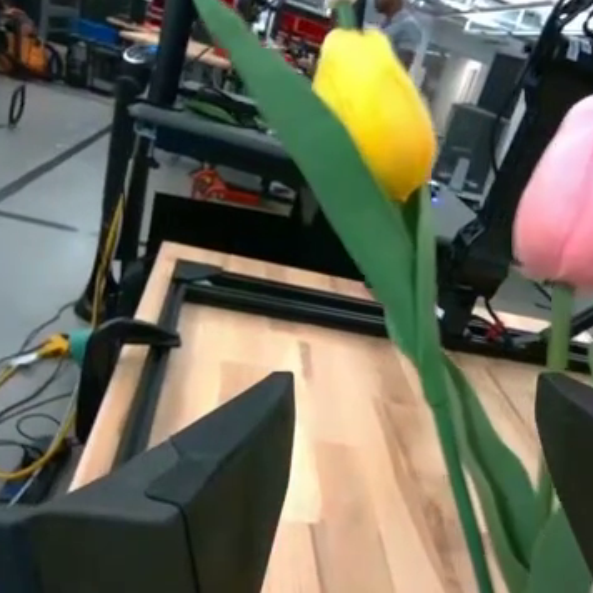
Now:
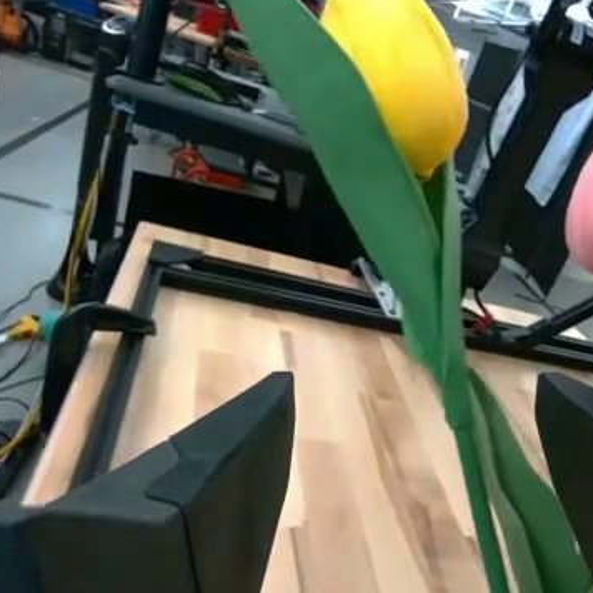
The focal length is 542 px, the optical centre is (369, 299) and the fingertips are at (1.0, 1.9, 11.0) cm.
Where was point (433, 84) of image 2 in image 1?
[404, 128]
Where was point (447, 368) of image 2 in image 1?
[422, 359]
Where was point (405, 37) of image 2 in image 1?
[378, 91]
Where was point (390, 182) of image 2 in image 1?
[372, 207]
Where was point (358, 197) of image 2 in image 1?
[346, 221]
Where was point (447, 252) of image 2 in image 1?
[420, 263]
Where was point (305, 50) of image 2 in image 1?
[297, 109]
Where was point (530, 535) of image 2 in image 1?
[501, 507]
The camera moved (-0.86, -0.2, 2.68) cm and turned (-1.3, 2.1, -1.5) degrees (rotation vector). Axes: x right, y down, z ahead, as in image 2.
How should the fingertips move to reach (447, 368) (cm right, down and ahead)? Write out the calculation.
In image 1: (422, 359)
Lens distortion: small
With the camera's turn undone = (422, 359) rotated by (1.3, -2.1, 1.5) degrees = (400, 348)
Disparity in x = 400 - 447 = -47 px
Pixels from centre = 400 - 369 = 31 px
Depth = (focal length * move right - pixels from centre * move ahead) / disparity = (542 * (-0.86) - 31 * 2.68) / (-47) = (-466.12 - 83.08) / (-47) = -549.2 / (-47) = 11.7 cm
Right of the camera = (x - centre x) * depth / focal length = (447 - 369) * 11.7 / 542 = 1.7 cm
Down from the camera = (y - centre y) * depth / focal length = (368 - 299) * 11.7 / 542 = 1.5 cm
Offset = (right, down, depth) - fingertips = (1.7, 1.5, 11.7) - (1.0, 1.9, 11.0) = (0.7, -0.4, 0.7) cm
Between the fingers? maybe
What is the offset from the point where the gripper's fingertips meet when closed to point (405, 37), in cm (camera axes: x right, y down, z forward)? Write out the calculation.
In image 1: (378, 91)
Lens distortion: small
With the camera's turn undone = (378, 91) rotated by (1.3, -2.1, 1.5) degrees = (364, 77)
Disparity in x = 364 - 405 = -41 px
Pixels from centre = 364 - 369 = -5 px
Depth = (focal length * move right - pixels from centre * move ahead) / disparity = (542 * (-0.86) - (-5) * 2.68) / (-41) = (-466.12 - (-13.4)) / (-41) = -452.72 / (-41) = 11.0 cm
Right of the camera = (x - centre x) * depth / focal length = (405 - 369) * 11.0 / 542 = 0.7 cm
Down from the camera = (y - centre y) * depth / focal length = (37 - 299) * 11.0 / 542 = -5.3 cm
Offset = (right, down, depth) - fingertips = (0.7, -5.3, 11.0) - (1.0, 1.9, 11.0) = (-0.3, -7.2, 0.0) cm
Between the fingers? no
